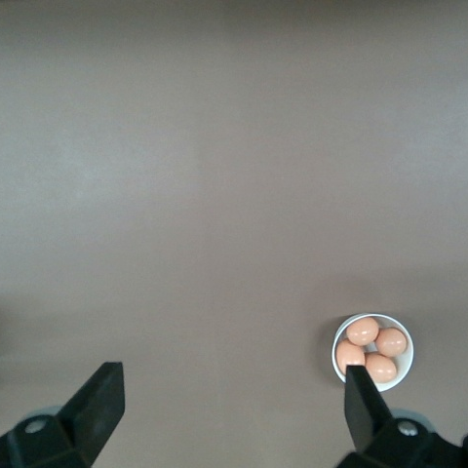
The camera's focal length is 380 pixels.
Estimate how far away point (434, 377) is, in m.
0.589
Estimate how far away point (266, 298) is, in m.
0.583
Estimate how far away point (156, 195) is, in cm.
57.1
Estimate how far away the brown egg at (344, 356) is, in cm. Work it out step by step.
Actual size ≈ 4.0 cm
Edge pixels: (336, 360), (361, 349)
Size in pixels = √((361 - 336)² + (360 - 349)²) = 27 px
Distance = focal length × actual size / size in pixels = 380 × 4.0 / 27 = 56.3 cm
